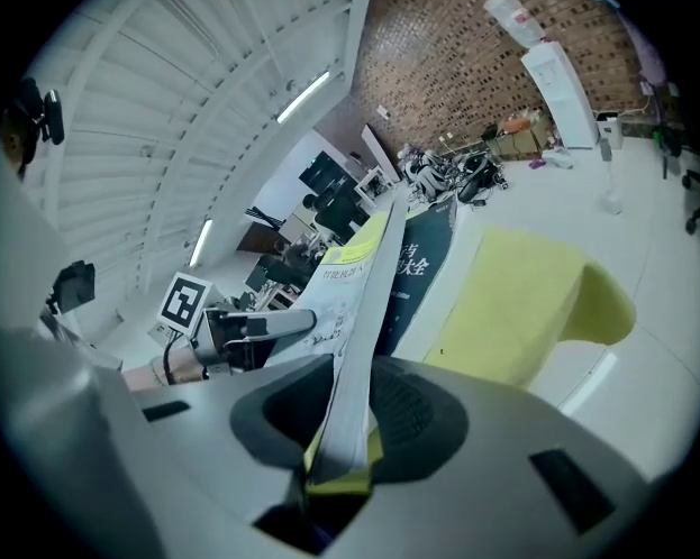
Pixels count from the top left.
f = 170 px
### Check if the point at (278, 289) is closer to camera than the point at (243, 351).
No

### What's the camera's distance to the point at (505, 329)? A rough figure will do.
10 cm

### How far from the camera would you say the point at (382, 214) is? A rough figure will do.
54 cm

